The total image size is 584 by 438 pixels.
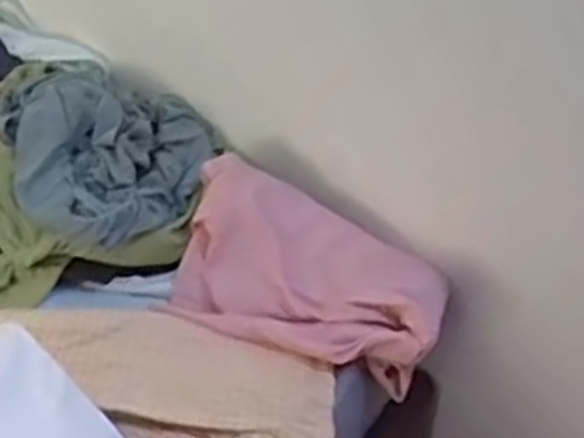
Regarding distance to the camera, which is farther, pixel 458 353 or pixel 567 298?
pixel 458 353

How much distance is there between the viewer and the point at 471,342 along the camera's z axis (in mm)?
1100

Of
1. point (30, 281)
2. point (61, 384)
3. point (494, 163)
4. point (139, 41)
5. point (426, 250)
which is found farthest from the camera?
point (139, 41)

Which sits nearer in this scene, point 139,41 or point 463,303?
point 463,303

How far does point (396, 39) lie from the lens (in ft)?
2.292

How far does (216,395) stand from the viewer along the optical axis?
2.619 ft

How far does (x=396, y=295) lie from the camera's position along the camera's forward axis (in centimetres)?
89.0

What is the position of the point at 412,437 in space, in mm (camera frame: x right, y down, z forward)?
(138, 249, 1083)

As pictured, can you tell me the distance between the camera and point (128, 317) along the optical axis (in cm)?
85.4

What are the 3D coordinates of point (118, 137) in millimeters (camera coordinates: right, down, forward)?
(-177, -84, 983)

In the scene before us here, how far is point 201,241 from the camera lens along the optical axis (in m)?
0.918

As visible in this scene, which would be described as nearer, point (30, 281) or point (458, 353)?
point (30, 281)

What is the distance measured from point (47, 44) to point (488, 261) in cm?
55.6

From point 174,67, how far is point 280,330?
0.601 metres

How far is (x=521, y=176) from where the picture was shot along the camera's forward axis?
81.9 cm

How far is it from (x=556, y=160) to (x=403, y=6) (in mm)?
202

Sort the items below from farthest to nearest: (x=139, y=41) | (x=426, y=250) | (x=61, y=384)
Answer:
(x=139, y=41), (x=426, y=250), (x=61, y=384)

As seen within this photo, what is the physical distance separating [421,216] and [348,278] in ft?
0.476

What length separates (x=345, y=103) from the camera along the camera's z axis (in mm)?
935

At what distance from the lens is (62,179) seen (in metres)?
0.955

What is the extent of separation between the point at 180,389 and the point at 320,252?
0.195 metres

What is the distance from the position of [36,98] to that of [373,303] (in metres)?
0.422

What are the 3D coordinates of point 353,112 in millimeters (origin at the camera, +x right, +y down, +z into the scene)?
(60, -105, 930)
